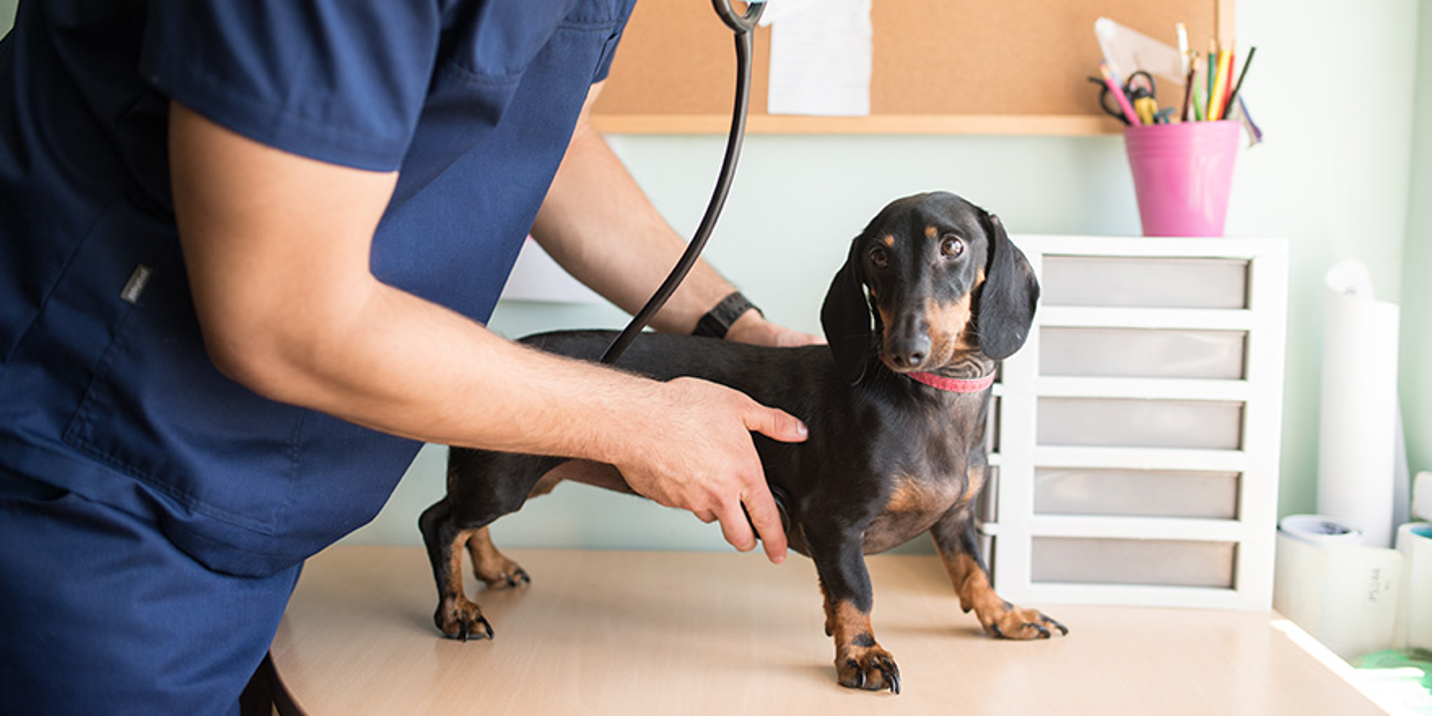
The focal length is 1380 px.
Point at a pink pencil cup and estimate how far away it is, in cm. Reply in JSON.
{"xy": [1183, 174], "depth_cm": 122.4}
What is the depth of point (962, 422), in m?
1.070
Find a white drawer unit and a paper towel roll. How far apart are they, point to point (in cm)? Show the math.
White drawer unit: pixel (1141, 425), depth ≈ 121.8 cm
Paper towel roll: pixel (1357, 404), depth ≈ 128.2 cm
Difference across the image ≈ 22.2 cm
Depth difference = 128.2 - 121.8 = 6.4 cm
Distance = √(difference across the image² + depth difference²) = √(22.2² + 6.4²) = 23.1 cm
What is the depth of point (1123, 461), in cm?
120.9
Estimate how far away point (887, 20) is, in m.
1.350
